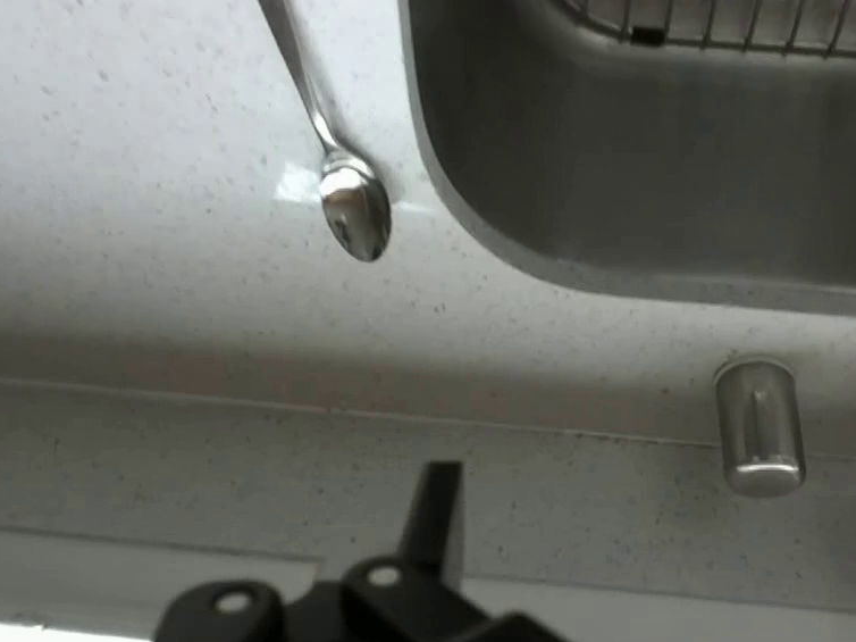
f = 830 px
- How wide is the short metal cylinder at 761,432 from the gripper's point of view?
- Approximately 4.2 centimeters
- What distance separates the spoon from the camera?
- Approximately 37.4 centimeters
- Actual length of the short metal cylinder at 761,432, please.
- Approximately 7.7 centimeters
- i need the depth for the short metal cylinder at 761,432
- Approximately 44.1 centimeters
